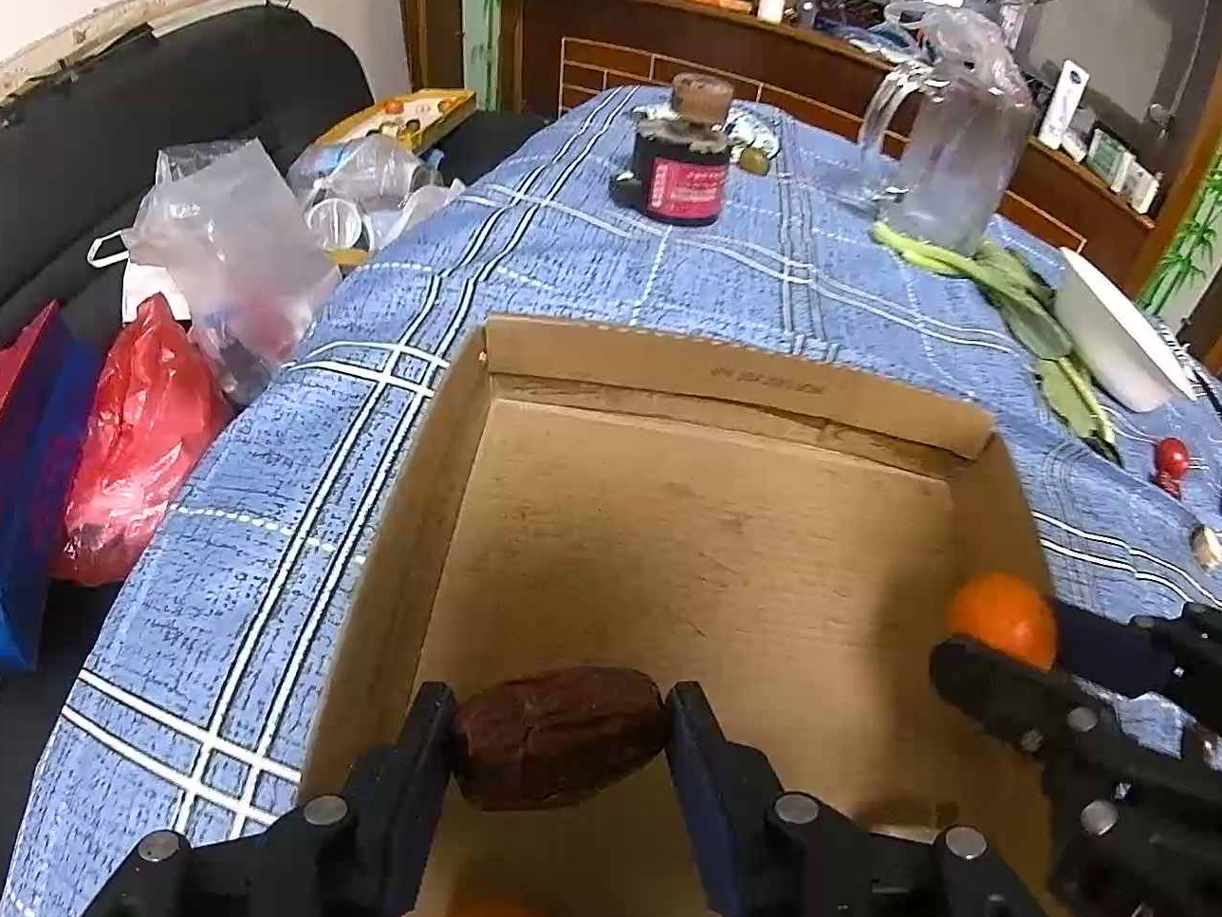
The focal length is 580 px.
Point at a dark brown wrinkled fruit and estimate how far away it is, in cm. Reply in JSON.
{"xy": [541, 742], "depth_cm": 9.8}
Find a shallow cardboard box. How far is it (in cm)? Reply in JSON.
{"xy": [762, 528], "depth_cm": 19.0}
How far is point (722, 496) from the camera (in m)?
0.20
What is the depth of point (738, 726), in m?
0.15
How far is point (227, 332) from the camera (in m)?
0.51
